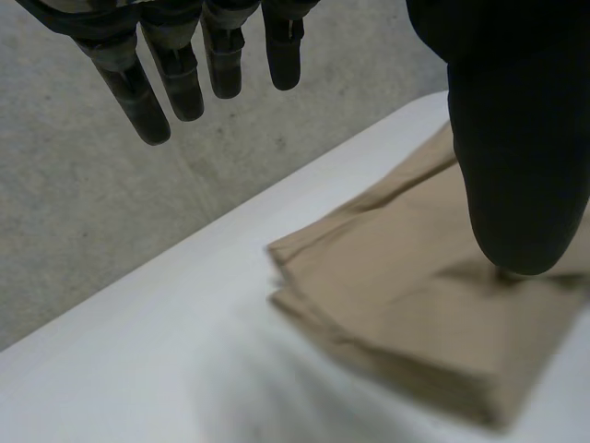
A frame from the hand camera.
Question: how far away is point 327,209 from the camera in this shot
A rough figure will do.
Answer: approx. 60 cm

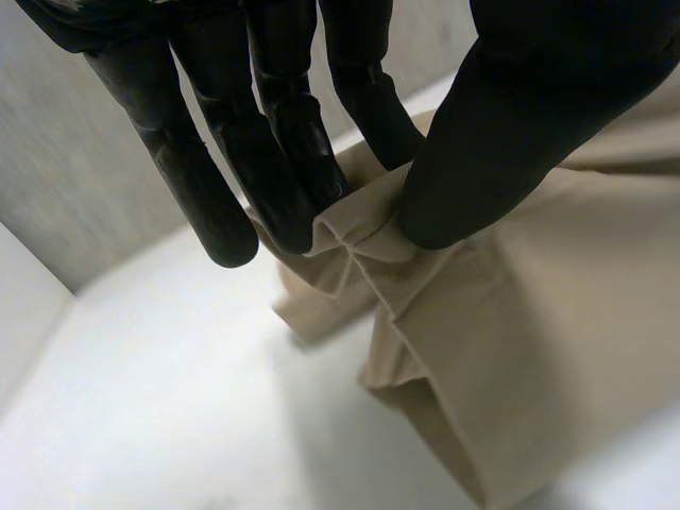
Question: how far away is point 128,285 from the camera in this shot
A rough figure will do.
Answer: approx. 59 cm

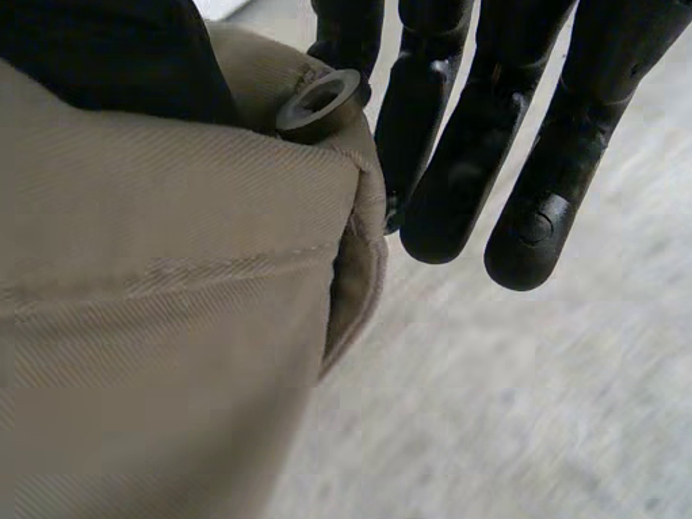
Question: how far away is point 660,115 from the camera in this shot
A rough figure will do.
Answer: approx. 76 cm

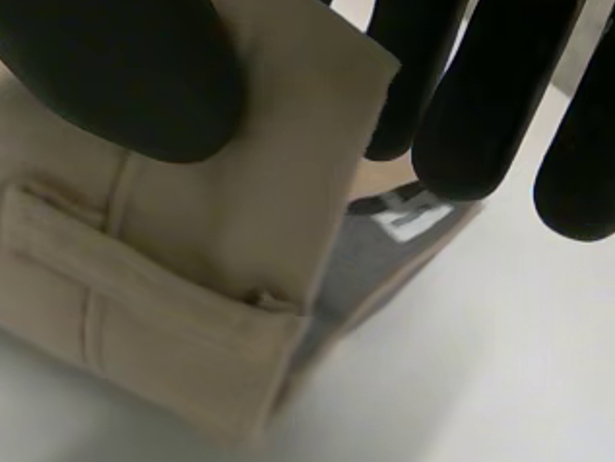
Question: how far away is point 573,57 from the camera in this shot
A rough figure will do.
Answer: approx. 65 cm

